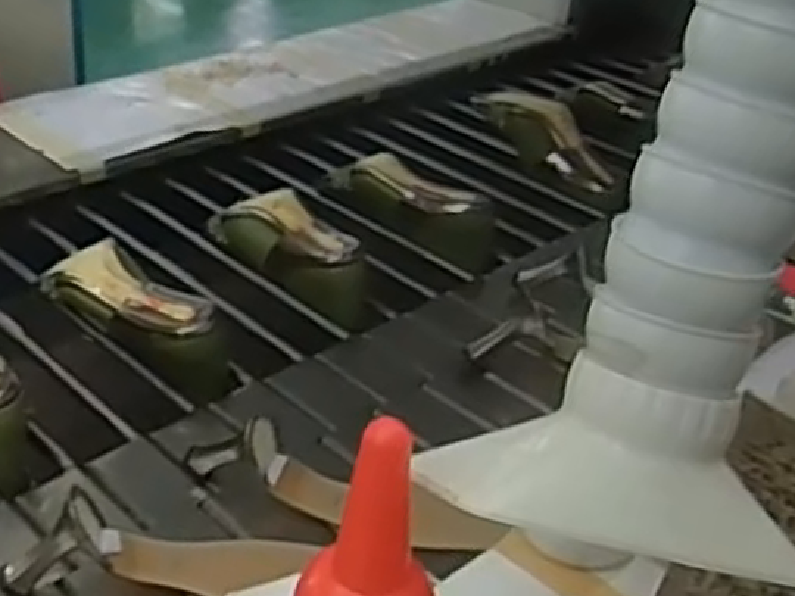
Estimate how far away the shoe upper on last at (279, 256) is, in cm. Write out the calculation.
Opposite edges: (219, 211), (364, 320)
True size ≈ 18.4 cm
Size in pixels = √((364 - 219)² + (320 - 211)²) = 181 px
Focal length ≈ 1100 px
Distance from the camera = focal length × true size / size in pixels = 1100 × 18.4 / 181 = 111.8 cm
